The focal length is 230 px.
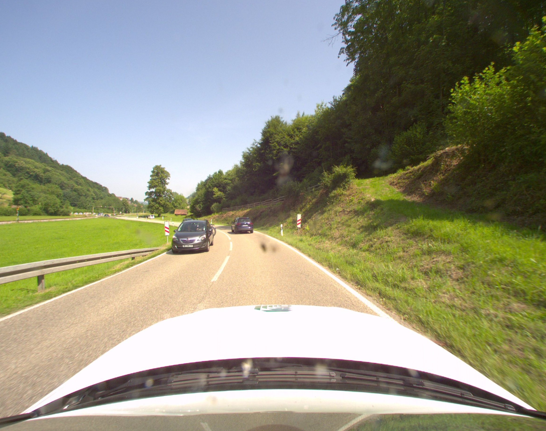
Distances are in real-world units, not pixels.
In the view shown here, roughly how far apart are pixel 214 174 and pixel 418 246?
7312cm

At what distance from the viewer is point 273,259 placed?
869cm

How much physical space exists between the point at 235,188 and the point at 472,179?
59610mm

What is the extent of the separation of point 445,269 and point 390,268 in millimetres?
996

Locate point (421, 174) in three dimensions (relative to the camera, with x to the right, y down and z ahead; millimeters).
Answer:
(8189, -2252, 12761)

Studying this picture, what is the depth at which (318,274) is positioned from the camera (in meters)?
6.21

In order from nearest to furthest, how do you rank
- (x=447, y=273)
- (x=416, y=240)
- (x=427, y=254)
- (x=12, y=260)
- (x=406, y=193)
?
(x=447, y=273)
(x=427, y=254)
(x=416, y=240)
(x=406, y=193)
(x=12, y=260)

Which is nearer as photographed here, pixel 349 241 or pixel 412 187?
pixel 349 241

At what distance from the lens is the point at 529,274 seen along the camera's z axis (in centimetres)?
344

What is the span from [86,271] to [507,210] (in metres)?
17.2

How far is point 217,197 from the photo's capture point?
231 feet

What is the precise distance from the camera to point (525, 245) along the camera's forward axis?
4211 millimetres

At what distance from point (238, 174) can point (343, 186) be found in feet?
159

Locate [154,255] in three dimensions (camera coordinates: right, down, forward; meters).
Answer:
(-5.38, 1.80, 10.20)

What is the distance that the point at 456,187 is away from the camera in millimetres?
9099

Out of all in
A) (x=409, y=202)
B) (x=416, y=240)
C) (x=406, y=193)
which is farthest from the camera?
(x=406, y=193)

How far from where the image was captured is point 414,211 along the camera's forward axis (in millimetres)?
7686

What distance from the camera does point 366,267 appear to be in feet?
18.9

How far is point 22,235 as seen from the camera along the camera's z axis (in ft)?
114

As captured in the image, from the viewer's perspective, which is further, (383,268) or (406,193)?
(406,193)

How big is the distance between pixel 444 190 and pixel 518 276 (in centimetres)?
730

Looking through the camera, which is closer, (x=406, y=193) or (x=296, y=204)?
(x=406, y=193)

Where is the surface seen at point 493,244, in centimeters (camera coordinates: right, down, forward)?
(424, 55, 446)
